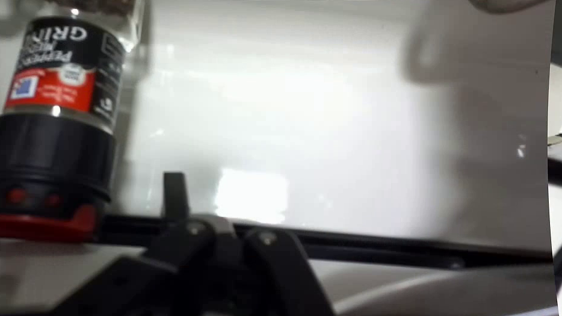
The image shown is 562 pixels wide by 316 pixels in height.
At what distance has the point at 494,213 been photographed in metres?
0.19

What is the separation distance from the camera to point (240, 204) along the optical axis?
0.602 ft

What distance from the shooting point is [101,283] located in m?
0.10

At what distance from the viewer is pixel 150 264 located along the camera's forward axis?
10.3cm

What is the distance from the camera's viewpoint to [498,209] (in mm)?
190

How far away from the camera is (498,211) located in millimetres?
190

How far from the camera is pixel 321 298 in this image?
3.36 inches

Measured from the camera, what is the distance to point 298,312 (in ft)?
0.28

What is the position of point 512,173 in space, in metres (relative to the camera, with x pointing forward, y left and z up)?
(0.192, -0.104, -0.007)

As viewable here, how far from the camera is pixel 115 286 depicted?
0.316ft

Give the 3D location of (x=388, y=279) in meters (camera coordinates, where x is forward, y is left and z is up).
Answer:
(0.171, -0.042, -0.047)

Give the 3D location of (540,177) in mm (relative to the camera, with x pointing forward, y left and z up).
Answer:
(198, -120, -9)
